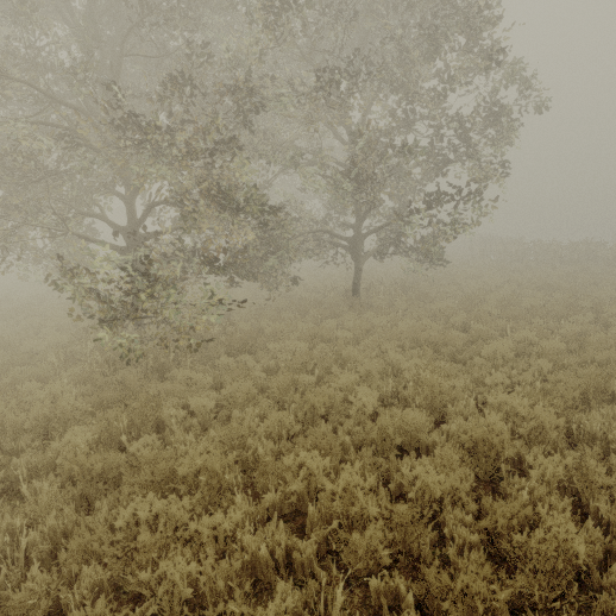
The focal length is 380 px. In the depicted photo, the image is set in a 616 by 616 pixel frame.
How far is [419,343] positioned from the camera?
9.76 m

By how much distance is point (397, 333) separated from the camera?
32.8ft

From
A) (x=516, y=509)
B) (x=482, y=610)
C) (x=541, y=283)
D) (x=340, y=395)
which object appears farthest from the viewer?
(x=541, y=283)

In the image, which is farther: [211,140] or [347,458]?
[211,140]

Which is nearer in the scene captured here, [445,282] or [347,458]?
[347,458]

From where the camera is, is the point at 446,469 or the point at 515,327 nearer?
the point at 446,469

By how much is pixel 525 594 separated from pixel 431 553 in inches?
33.0

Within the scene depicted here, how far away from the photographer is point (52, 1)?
349 inches

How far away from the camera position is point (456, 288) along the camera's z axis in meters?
16.1

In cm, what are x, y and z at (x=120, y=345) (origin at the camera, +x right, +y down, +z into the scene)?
(-342, 67, 725)

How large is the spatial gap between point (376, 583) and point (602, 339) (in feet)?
26.1

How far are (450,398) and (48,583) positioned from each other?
5.58 meters

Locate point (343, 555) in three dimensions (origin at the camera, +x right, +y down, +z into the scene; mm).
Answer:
(334, 2252, 3589)

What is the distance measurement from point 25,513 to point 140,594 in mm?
1821

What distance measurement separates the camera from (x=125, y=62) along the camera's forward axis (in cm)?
1234

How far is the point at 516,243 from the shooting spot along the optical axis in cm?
2891

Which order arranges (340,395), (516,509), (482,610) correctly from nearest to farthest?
(482,610) → (516,509) → (340,395)

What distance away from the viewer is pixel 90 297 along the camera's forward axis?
8403 millimetres

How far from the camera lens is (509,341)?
861cm

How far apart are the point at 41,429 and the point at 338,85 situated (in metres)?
8.27

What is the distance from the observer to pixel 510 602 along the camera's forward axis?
325 cm

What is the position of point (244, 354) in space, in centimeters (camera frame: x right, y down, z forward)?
(-145, 107, 904)

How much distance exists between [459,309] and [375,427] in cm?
861
